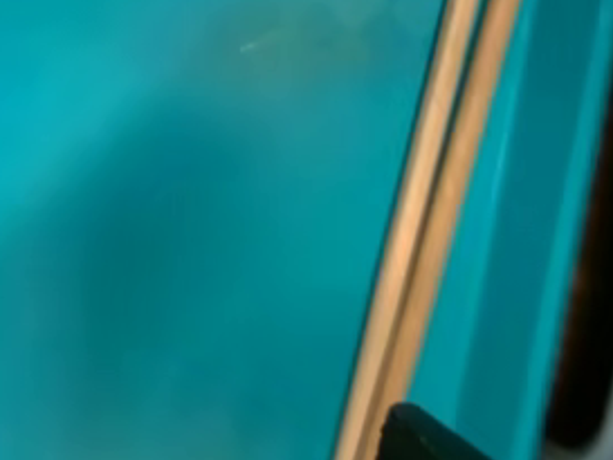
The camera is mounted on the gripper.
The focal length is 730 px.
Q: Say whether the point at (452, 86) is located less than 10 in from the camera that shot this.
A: Yes
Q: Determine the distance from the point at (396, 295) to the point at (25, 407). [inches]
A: 4.3
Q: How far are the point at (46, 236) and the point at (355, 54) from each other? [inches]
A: 3.9
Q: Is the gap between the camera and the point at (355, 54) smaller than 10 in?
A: Yes
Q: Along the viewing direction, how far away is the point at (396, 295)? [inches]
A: 8.3
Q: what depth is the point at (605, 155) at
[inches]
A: 8.0
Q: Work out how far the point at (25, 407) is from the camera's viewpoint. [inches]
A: 7.8
